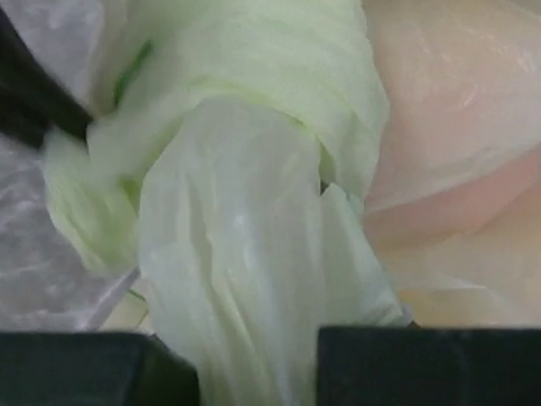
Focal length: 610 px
Operator: What's the distance from my viewpoint to the spot at pixel (69, 280)?
[A] 33.8 cm [B] 68.8 cm [C] 8.1 cm [D] 16.6 cm
Robot: [A] 33.8 cm
Operator: The spot at pixel (69, 280) is how far from the spot at pixel (492, 91)?
[A] 13.6 cm [B] 25.6 cm
Robot: [B] 25.6 cm
Operator: Which sits closer to the camera, the spot at pixel (33, 72) or the spot at pixel (492, 91), in this frame?
[A] the spot at pixel (492, 91) [B] the spot at pixel (33, 72)
Robot: [B] the spot at pixel (33, 72)
Operator: i need the depth for the spot at pixel (30, 319)
[A] 34.8 cm [B] 23.0 cm
Robot: [A] 34.8 cm
Operator: the spot at pixel (282, 189) vs the spot at pixel (114, 159), which is further away
[A] the spot at pixel (114, 159) [B] the spot at pixel (282, 189)
Robot: [A] the spot at pixel (114, 159)
Operator: If I'm looking through this camera, how far away is the spot at pixel (400, 3)?
[A] 15.6 cm [B] 27.0 cm [C] 46.6 cm
Robot: [A] 15.6 cm
Operator: How far are the spot at pixel (33, 72) and the spot at pixel (114, 159) from each other?
Robot: 2.6 cm
Operator: Measure the spot at pixel (30, 319) to the spot at pixel (400, 3), straight line.
[A] 27.6 cm [B] 15.4 cm [C] 8.6 cm
Robot: [A] 27.6 cm
